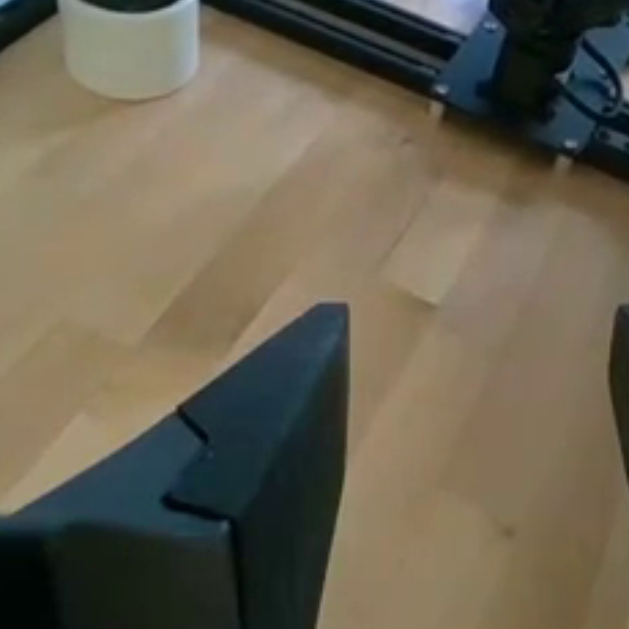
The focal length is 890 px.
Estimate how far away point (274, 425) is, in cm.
7.4
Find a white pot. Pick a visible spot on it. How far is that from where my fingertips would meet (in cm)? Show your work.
Where the fingertips would meet: at (480, 360), depth ≈ 11.0 cm
White pot: at (127, 47), depth ≈ 62.5 cm
Ahead = object depth − fingertip depth = 62.5 − 11.0 = 51.5 cm
Right of the fingertips ≈ -20.2 cm
Down from the fingertips ≈ -13.0 cm
Straight-line distance = √(ahead² + right² + down²) = √(51.5² + (-20.2)² + (-13.0)²) = 56.8 cm
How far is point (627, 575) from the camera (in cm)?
46.3
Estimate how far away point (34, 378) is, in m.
0.486
